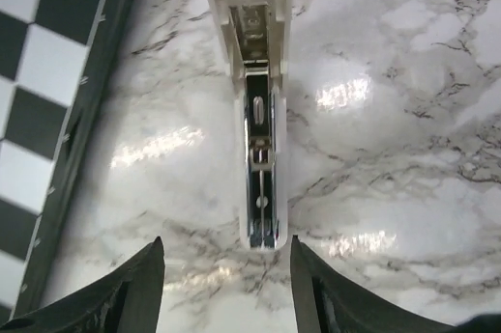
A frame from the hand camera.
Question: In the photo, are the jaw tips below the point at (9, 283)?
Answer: no

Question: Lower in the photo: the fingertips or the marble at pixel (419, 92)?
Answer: the fingertips

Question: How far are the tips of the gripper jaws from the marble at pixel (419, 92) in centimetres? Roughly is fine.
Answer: 15 cm

